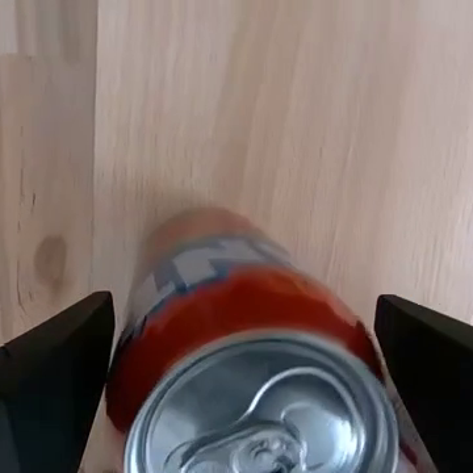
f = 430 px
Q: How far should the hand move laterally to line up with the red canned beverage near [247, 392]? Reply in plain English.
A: Around 0.4cm to the left.
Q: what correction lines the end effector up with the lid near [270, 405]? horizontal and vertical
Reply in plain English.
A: Correction is 0.1cm to the right and 0.7cm down.
